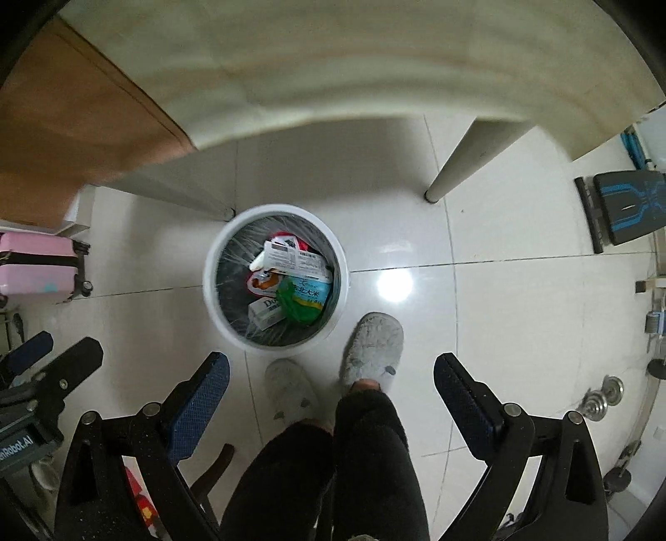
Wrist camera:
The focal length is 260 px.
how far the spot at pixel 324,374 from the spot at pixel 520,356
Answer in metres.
The distance is about 0.571 m.

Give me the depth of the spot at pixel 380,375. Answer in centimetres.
Around 55.6 cm.

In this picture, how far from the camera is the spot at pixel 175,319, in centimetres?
Close to 64.2 cm.

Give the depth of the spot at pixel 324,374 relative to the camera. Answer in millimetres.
The spot at pixel 324,374 sits about 614 mm away.

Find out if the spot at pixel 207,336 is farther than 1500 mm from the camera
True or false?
False

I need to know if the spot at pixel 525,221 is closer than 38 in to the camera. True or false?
True

